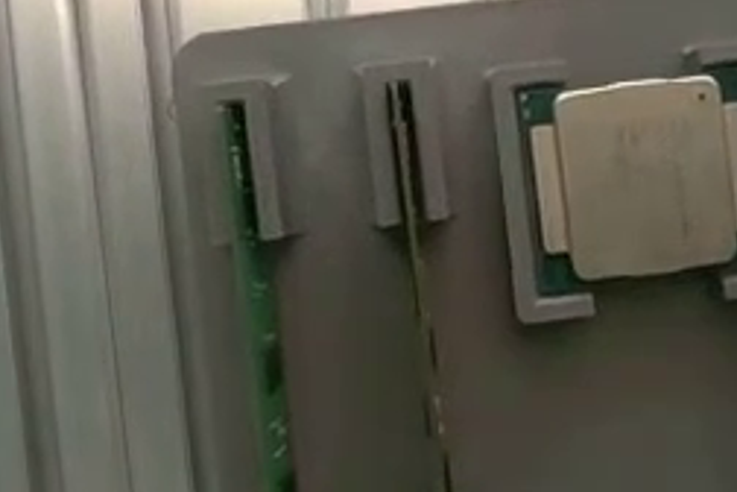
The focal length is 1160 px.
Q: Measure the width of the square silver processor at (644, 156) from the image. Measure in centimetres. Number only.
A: 3.8
